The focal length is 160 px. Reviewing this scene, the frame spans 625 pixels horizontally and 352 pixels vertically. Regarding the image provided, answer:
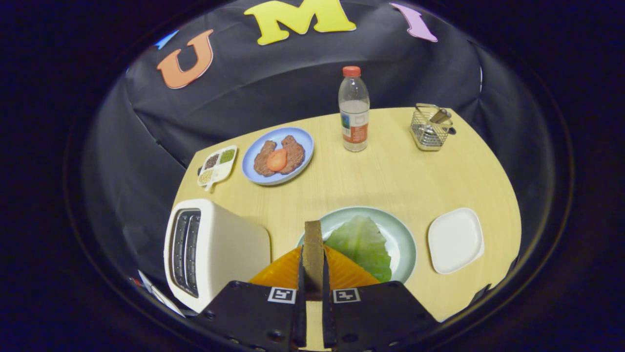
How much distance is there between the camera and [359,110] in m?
0.277

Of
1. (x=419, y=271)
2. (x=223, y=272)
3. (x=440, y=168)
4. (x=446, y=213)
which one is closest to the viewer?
(x=223, y=272)

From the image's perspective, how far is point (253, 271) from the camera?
0.182m

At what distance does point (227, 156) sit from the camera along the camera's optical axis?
0.452 m

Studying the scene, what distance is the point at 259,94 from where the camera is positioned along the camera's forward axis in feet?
1.643

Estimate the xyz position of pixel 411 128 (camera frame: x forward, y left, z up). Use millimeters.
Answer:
(366, -267, 162)

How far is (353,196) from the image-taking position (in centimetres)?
31.2

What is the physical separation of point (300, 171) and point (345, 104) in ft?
0.641

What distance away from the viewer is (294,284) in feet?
0.241

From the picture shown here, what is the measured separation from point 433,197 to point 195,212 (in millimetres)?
428

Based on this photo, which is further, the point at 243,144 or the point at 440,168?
the point at 243,144

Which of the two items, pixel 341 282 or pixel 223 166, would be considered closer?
pixel 341 282

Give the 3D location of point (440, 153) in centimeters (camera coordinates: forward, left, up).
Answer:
(32.6, -33.6, 7.9)

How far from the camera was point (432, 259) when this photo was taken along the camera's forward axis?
18.5 centimetres

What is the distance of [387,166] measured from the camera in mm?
341

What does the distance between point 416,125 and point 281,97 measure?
0.496 meters

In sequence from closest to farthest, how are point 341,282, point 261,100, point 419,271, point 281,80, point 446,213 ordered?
point 341,282
point 419,271
point 446,213
point 281,80
point 261,100

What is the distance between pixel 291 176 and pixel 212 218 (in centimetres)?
22.0

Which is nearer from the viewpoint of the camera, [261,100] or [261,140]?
[261,140]

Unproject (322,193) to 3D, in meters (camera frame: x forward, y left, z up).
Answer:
(0.331, -0.011, -0.035)

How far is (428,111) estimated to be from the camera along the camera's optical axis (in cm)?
33.0

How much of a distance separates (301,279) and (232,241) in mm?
134

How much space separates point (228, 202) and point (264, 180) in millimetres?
123
